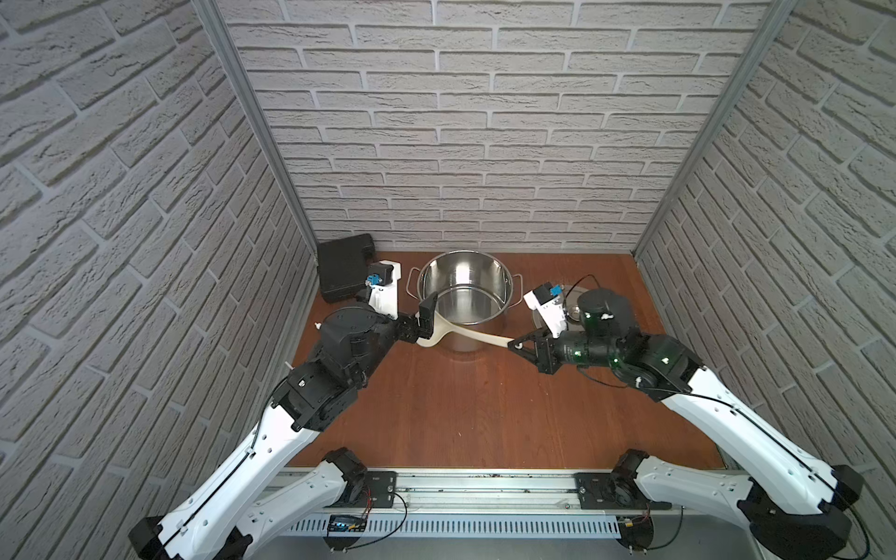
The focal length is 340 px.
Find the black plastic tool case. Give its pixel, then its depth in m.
(340, 257), 1.134 m
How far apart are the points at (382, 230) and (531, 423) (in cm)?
78.9
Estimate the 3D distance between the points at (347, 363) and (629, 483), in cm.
58.8
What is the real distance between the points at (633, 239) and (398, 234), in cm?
85.4
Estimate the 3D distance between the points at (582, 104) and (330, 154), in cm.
70.8
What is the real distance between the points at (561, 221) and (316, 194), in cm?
82.9
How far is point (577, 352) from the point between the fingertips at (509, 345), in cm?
14.1
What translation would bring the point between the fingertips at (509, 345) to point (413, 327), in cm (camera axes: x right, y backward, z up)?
-17.2, 9.3, 4.7
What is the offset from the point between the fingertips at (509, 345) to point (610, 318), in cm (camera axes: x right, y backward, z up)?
11.7, 17.3, 7.0
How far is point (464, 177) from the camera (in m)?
1.044
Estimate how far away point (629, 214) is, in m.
1.145
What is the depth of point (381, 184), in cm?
106.0
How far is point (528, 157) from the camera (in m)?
0.996
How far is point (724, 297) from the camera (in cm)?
86.6
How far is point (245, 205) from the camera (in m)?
0.858
